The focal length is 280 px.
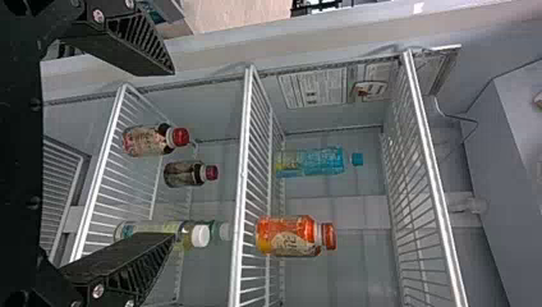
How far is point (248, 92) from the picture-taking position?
0.499m

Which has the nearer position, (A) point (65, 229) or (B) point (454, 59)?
(B) point (454, 59)

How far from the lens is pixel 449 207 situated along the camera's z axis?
66.8 centimetres

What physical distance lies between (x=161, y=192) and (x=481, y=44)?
0.788 m

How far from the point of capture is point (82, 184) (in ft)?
3.223

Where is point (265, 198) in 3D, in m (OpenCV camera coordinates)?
(-0.020, 0.094, 0.560)

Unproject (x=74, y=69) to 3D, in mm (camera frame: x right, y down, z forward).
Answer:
(-411, -169, 563)

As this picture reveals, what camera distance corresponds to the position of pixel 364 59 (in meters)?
0.524

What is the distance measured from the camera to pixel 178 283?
742 millimetres

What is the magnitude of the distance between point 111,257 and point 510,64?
2.312ft

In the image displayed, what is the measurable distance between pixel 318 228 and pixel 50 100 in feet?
2.274

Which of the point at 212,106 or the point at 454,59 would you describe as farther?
the point at 212,106

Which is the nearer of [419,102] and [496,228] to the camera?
[419,102]

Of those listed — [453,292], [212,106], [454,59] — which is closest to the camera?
[453,292]

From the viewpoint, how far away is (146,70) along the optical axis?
0.163 meters

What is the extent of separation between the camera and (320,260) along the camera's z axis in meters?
0.691

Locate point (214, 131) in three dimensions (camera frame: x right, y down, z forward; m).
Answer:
(-0.178, -0.061, 0.807)

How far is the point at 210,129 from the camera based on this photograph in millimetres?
802

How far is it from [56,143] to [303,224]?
0.891m

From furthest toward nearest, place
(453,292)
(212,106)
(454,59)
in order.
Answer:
(212,106) → (454,59) → (453,292)

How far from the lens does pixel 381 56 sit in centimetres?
51.7

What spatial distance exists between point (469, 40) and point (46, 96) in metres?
0.899

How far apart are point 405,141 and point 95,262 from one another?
0.530 m
